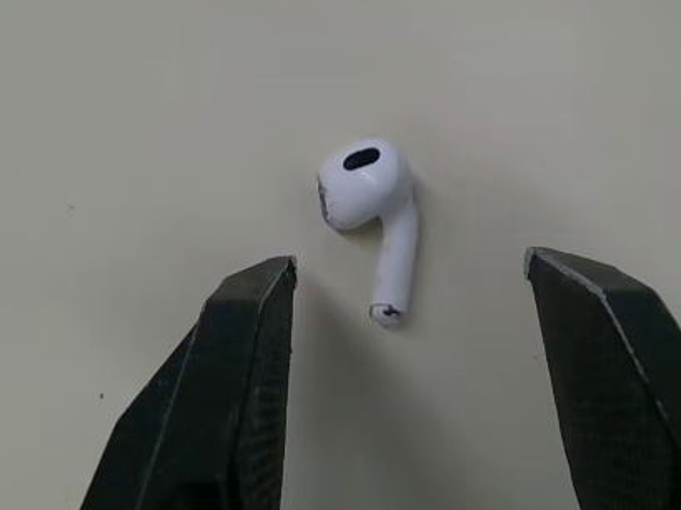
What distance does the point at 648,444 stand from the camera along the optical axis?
64mm

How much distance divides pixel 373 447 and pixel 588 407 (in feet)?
0.133

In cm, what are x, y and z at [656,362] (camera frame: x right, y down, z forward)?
(3.2, 1.1, 6.5)

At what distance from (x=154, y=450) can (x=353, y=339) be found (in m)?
0.056

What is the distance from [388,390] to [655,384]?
5.4cm

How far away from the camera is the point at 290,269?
102mm

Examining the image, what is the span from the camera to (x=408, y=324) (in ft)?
0.383

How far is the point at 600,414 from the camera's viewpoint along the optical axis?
0.074 meters

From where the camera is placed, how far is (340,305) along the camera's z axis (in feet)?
0.388

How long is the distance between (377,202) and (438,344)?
0.027 meters

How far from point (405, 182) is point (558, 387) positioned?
45 millimetres

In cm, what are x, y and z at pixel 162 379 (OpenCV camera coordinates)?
(-1.9, 1.3, 7.2)

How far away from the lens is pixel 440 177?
0.417 feet

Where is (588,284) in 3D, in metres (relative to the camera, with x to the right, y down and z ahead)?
(0.030, 0.004, 0.078)

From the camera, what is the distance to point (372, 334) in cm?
11.6

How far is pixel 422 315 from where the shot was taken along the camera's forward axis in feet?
0.385

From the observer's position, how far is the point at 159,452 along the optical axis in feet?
0.210
